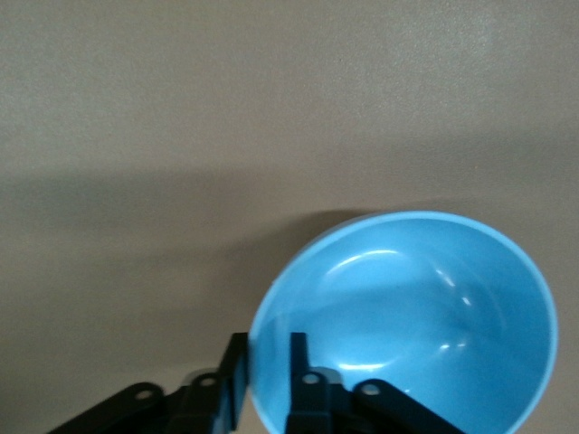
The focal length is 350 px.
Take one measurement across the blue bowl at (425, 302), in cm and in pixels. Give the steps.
True size: about 13.2 cm
Edges: (254, 322), (556, 322)
Apparent size = 556 - 254 = 302 px
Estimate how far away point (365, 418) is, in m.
0.104
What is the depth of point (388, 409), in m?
0.100
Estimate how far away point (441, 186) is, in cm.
18.6
